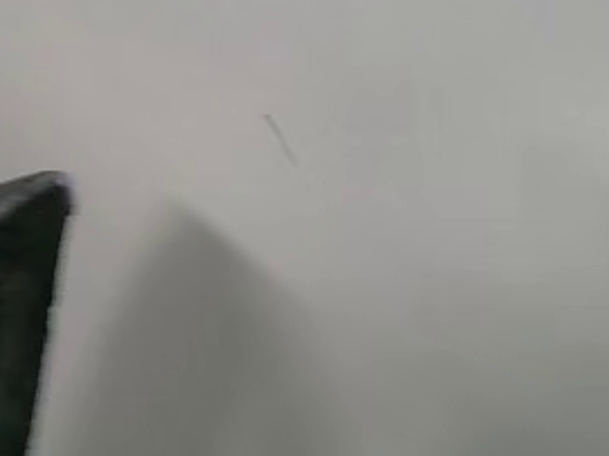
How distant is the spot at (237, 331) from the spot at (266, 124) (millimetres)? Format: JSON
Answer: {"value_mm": 39}
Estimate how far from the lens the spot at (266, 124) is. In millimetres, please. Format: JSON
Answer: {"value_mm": 147}
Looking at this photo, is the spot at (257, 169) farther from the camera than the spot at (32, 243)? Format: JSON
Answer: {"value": true}
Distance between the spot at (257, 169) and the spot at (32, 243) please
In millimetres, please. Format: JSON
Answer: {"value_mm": 62}
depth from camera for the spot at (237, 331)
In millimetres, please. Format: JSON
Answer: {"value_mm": 124}
